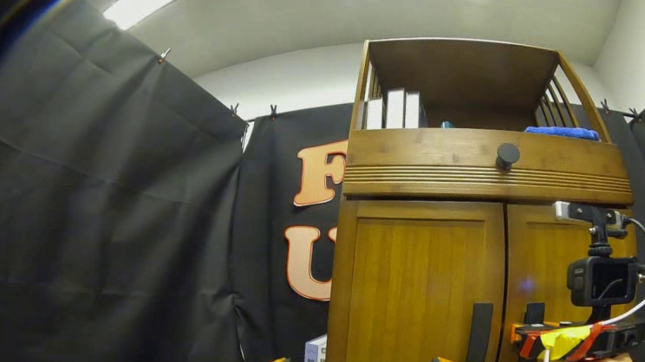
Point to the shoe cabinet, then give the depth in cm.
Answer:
(471, 274), 34.6 cm

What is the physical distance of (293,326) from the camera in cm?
93.2

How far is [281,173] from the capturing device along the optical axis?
1.192 m

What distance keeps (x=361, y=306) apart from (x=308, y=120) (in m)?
1.071

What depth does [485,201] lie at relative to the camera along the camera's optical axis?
39.0 cm

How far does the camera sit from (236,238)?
1088mm

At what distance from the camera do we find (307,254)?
3.244 ft

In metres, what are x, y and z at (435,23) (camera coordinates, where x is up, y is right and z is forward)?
(1.497, 0.815, 1.773)

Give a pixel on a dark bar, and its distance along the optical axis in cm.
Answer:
(480, 335), 28.6 cm

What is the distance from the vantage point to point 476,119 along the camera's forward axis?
2.878 feet

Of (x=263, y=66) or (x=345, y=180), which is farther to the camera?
(x=263, y=66)

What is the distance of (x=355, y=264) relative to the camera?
1.356 ft

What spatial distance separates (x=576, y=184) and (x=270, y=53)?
2626 mm

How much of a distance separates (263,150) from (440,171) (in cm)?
97.5

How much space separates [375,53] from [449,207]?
0.640 m

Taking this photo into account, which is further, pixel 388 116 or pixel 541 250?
pixel 388 116

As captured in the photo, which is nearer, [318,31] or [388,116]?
[388,116]

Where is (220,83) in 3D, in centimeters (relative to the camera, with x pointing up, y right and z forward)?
(105.5, -96.4, 233.6)

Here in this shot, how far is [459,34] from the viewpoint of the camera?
1.810 metres
